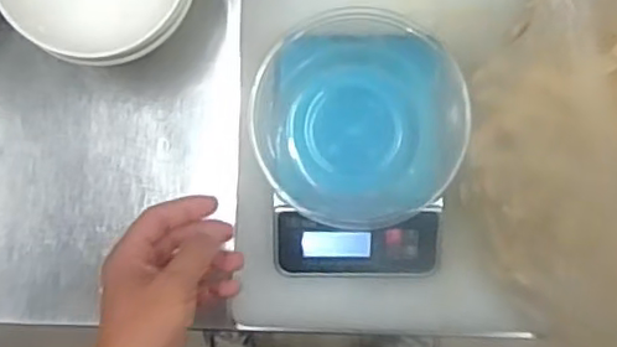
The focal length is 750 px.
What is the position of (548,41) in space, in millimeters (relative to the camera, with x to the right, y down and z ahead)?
(166, -91, 520)

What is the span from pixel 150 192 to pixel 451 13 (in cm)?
32.6

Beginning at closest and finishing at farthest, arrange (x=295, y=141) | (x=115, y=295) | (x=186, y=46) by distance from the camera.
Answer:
1. (x=115, y=295)
2. (x=295, y=141)
3. (x=186, y=46)

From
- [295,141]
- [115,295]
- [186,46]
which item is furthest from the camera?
[186,46]

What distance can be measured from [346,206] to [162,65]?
0.227 metres

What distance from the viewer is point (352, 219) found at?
633 millimetres

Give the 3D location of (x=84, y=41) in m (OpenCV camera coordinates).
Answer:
(-0.200, -0.118, 0.672)

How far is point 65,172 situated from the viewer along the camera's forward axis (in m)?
0.694

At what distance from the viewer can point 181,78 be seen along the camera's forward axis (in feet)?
2.334

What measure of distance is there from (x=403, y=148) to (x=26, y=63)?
1.202 ft

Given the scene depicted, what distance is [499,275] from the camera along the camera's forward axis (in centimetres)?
65.4

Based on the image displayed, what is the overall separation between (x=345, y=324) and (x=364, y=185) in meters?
0.144

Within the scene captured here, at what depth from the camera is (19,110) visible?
0.707 m

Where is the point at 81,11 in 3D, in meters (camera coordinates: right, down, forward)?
(-0.200, -0.142, 0.662)

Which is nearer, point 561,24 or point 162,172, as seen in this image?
point 561,24

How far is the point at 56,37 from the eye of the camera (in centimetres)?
66.5

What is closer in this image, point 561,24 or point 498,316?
point 561,24

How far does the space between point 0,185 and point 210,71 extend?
0.717 ft

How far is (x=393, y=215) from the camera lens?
2.074 ft

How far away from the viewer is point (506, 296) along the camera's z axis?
657 mm

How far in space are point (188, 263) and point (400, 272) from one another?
236 millimetres

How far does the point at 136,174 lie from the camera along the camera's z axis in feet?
2.299
